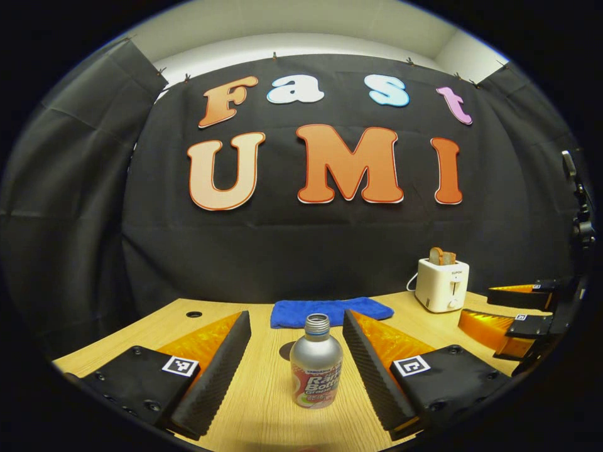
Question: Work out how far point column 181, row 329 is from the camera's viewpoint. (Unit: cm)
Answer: 41.0cm

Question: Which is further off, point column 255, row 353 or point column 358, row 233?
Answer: Point column 358, row 233

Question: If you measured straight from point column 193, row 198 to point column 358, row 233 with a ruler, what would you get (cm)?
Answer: 59.3cm

